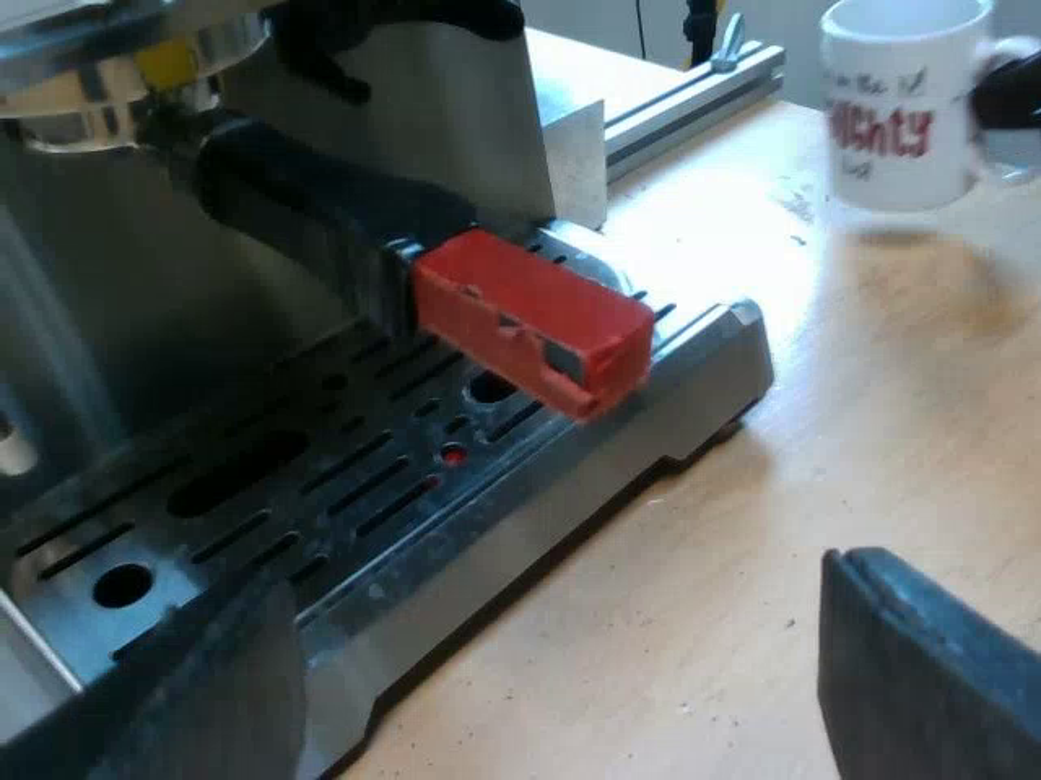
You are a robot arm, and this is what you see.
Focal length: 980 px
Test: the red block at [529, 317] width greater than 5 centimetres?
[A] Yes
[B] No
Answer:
[B]
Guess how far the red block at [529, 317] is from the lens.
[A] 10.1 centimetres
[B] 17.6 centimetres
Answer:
[B]
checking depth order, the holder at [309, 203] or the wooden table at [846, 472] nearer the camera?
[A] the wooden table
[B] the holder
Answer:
[B]
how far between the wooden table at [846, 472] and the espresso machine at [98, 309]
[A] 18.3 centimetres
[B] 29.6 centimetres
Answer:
[B]
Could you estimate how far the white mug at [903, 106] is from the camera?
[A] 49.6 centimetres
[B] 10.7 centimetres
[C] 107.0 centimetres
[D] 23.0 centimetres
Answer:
[A]
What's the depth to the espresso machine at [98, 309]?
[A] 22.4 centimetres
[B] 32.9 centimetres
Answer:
[B]
